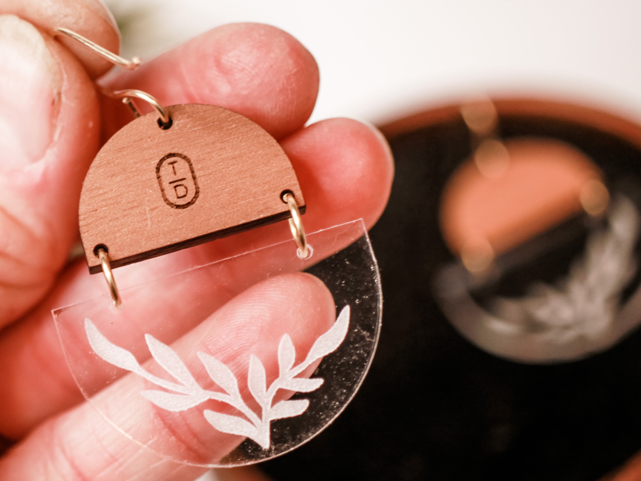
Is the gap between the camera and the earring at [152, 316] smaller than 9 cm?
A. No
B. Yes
A

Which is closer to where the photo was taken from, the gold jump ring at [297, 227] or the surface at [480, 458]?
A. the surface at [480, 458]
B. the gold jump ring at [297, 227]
B

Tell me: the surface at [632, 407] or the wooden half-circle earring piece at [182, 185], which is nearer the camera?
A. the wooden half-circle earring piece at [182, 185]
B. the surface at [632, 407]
A

